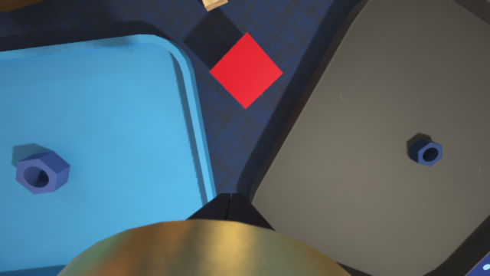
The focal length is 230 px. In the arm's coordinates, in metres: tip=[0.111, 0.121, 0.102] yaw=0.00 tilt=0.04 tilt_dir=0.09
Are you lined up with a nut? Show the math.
Nut: at (429, 156)
Where the gripper would land: (235, 124)
Gap right in the image ≈ 0.217 m
Gap up in the image ≈ -0.038 m
Image right, in the arm's axes = (cos(yaw), sin(yaw)) = (cos(0.00), sin(0.00)) = (1.000, 0.000)
Image up, in the arm's axes = (-sin(yaw), cos(yaw)) = (0.000, 1.000)
Move = gap right × image right + gap up × image up = 0.217 × (1.000, 0.000) + (-0.038) × (0.000, 1.000) = (0.217, -0.038) m
New position = tip + move = (0.111, 0.121) + (0.217, -0.038) = (0.328, 0.083) m
Distance to move = √(0.217² + (-0.038)²) = 0.220 m
Lined up (within 0.02 m)? 0.220 ≥ 0.02, so no
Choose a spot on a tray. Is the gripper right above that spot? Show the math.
Tray: at (102, 143)
Where the gripper would land: (235, 124)
Gap right in the image ≈ -0.144 m
Gap up in the image ≈ -0.018 m
Image right, in the arm's axes = (cos(yaw), sin(yaw)) = (cos(0.00), sin(0.00)) = (1.000, 0.000)
Image up, in the arm's axes = (-sin(yaw), cos(yaw)) = (0.000, 1.000)
Move = gap right × image right + gap up × image up = -0.144 × (1.000, 0.000) + (-0.018) × (0.000, 1.000) = (-0.144, -0.018) m
New position = tip + move = (0.111, 0.121) + (-0.144, -0.018) = (-0.033, 0.103) m
Distance to move = √((-0.144)² + (-0.018)²) = 0.145 m
Lined up (within 0.02 m)? 0.145 ≥ 0.02, so no
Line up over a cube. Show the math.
Cube: at (246, 70)
Where the gripper would land: (235, 124)
Gap right in the image ≈ 0.011 m
Gap up in the image ≈ 0.057 m
Image right, in the arm's axes = (cos(yaw), sin(yaw)) = (cos(0.00), sin(0.00)) = (1.000, 0.000)
Image up, in the arm's axes = (-sin(yaw), cos(yaw)) = (0.000, 1.000)
Move = gap right × image right + gap up × image up = 0.011 × (1.000, 0.000) + 0.057 × (0.000, 1.000) = (0.011, 0.057) m
New position = tip + move = (0.111, 0.121) + (0.011, 0.057) = (0.122, 0.178) m
Distance to move = √(0.011² + 0.057²) = 0.058 m
Already lined up (within 0.02 m)? 0.058 ≥ 0.02, so no
